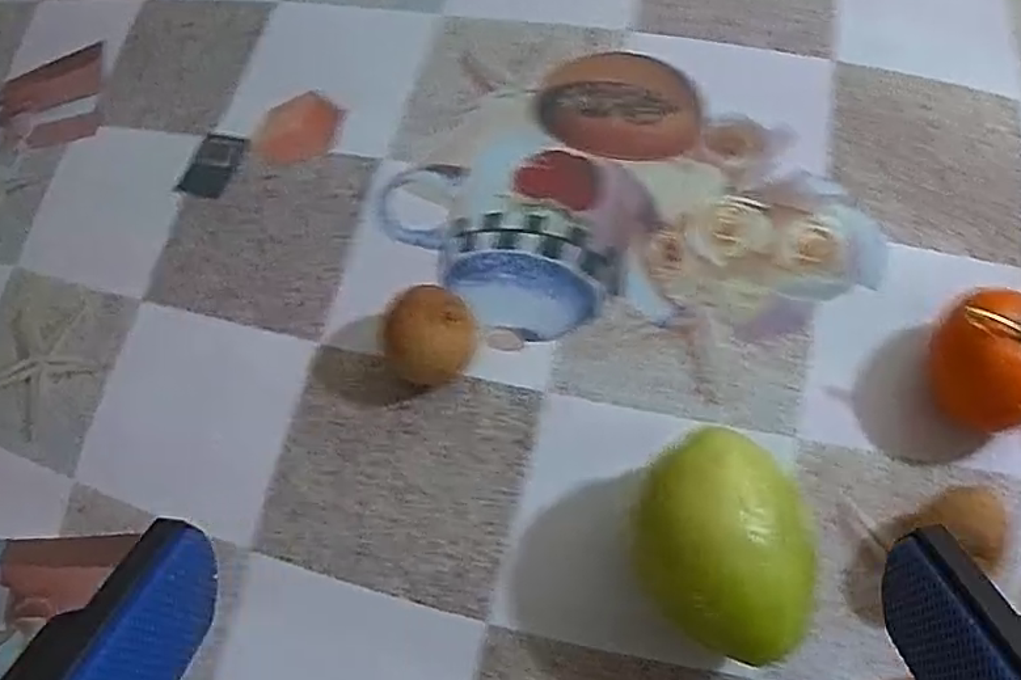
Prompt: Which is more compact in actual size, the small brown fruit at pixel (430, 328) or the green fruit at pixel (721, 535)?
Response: the small brown fruit

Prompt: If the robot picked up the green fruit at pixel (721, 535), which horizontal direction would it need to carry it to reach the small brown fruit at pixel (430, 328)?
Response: left

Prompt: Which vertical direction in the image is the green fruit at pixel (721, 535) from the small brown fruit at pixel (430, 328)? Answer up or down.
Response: down

